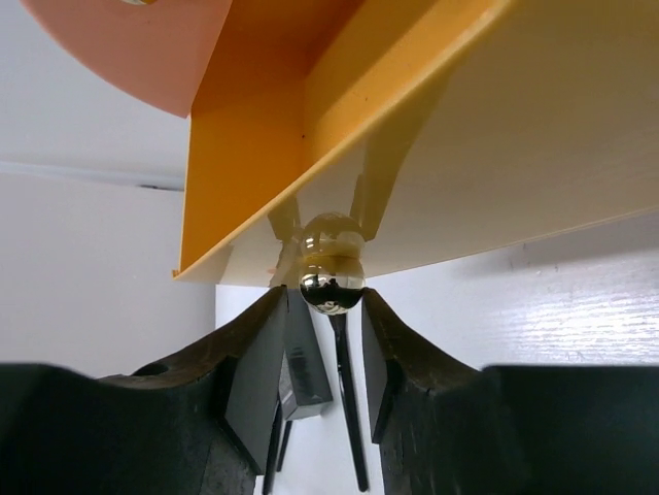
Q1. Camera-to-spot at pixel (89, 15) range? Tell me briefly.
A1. Maybe 17.1 centimeters.

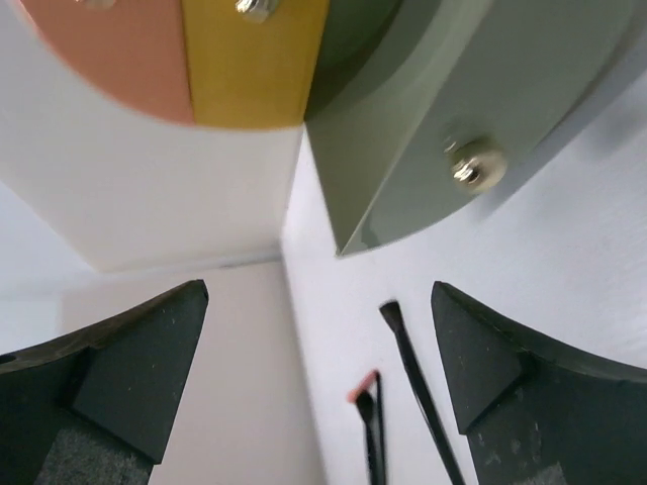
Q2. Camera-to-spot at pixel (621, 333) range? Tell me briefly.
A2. Maybe 17.7 centimeters.

